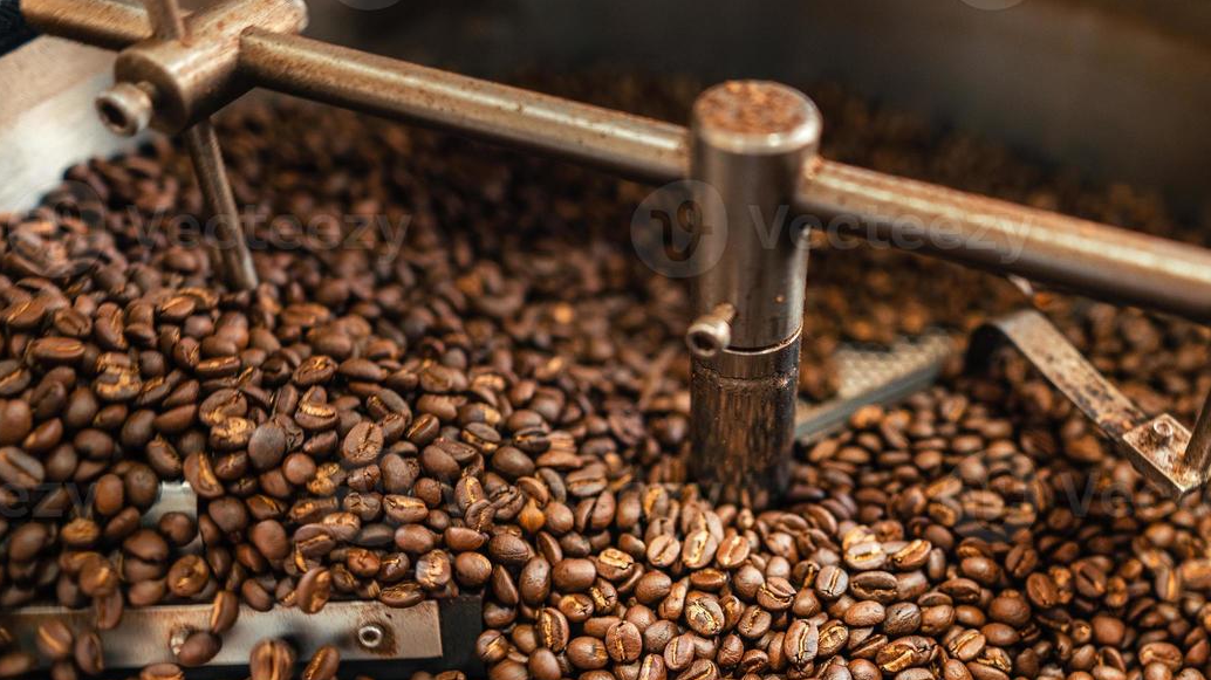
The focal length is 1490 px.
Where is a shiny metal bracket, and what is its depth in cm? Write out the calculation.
Pixel: (1101, 403)
Opposite edges: (997, 318), (1204, 483)
Size in the image = sqrt((1204 - 997)**2 + (483 - 318)**2) = 265 px
Physical size ~ 7.6 cm
Depth = focal length * physical size / size in the image = 1490 * 7.6 / 265 = 42.7 cm
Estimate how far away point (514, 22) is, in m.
0.565
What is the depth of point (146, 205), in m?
0.448
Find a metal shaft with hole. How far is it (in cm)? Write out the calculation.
Pixel: (748, 283)
Opposite edges: (741, 501), (755, 84)
Size in the image = sqrt((755 - 741)**2 + (501 - 84)**2) = 417 px
Physical size ~ 10.1 cm
Depth = focal length * physical size / size in the image = 1490 * 10.1 / 417 = 36.1 cm
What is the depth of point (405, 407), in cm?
39.4
